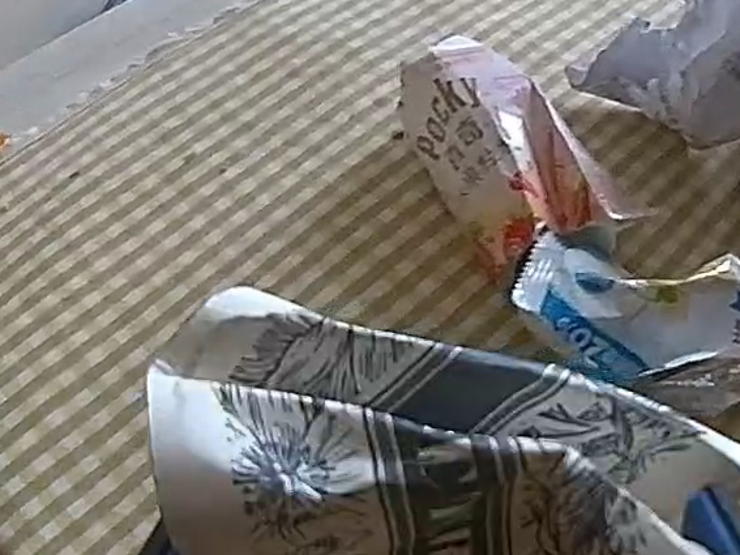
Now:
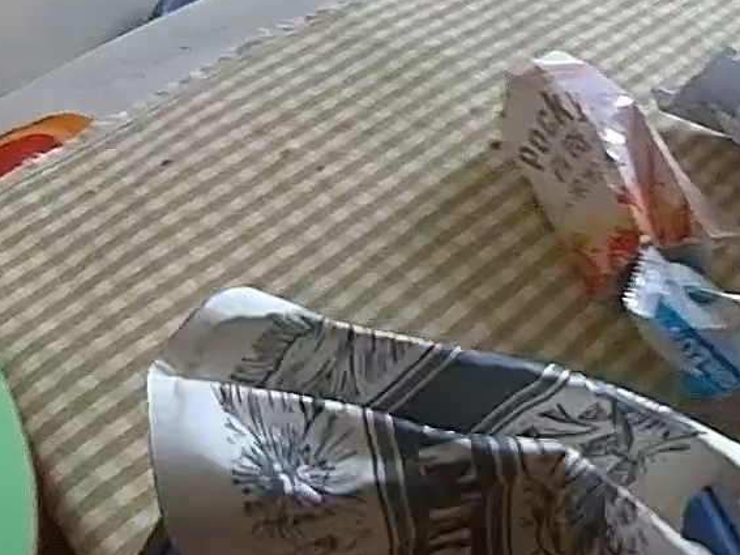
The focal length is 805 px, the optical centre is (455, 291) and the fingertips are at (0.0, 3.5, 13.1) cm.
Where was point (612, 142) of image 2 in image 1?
[508, 126]
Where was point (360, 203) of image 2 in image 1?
[260, 204]
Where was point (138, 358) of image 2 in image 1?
[45, 373]
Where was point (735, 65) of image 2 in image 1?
[643, 38]
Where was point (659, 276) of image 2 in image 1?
[551, 264]
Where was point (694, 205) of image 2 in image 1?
[596, 187]
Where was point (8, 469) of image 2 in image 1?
out of view
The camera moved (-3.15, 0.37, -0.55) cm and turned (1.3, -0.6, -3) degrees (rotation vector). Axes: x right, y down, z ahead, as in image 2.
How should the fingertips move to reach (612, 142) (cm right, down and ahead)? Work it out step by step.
Same point in image 1: (508, 126)
Lens distortion: small
With the camera's turn undone = (508, 126) rotated by (-1.3, 0.6, 3) degrees = (524, 148)
Disparity in x = 524 - 612 = -88 px
Pixels from centre = 524 - 455 = 69 px
Depth = (focal length × move right - pixels from centre × move ahead) / disparity = (805 × (-3.15) - 69 × (-0.55)) / (-88) = (-2535.75 - (-37.95)) / (-88) = -2497.8 / (-88) = 28.4 cm
Right of the camera ≈ 5.7 cm
Down from the camera ≈ -5.4 cm
From the fingertips = (right, down, depth) - fingertips = (5.7, -5.4, 28.4) - (0.0, 3.5, 13.1) = (5.7, -8.9, 15.3) cm
Between the fingers? no
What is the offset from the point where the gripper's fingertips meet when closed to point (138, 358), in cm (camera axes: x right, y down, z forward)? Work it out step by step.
Same point in image 1: (45, 373)
Lens distortion: too large to triangulate
Estimated depth ≈ 24.8 cm
Right of the camera ≈ -10.3 cm
Down from the camera ≈ 2.2 cm
From the fingertips = (right, down, depth) - fingertips = (-10.3, 2.2, 24.8) - (0.0, 3.5, 13.1) = (-10.3, -1.3, 11.7) cm
Between the fingers? no
